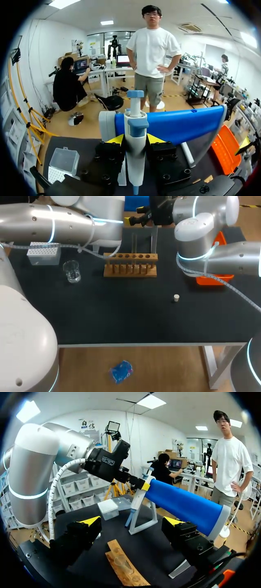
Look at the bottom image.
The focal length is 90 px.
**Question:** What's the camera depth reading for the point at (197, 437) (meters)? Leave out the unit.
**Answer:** 3.489

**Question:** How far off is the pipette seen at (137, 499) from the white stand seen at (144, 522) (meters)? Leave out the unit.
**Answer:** 0.240

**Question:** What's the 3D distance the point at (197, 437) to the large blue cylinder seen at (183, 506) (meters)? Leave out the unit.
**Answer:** 6.025

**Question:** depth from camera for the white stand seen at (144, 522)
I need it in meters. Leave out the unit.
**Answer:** 0.451

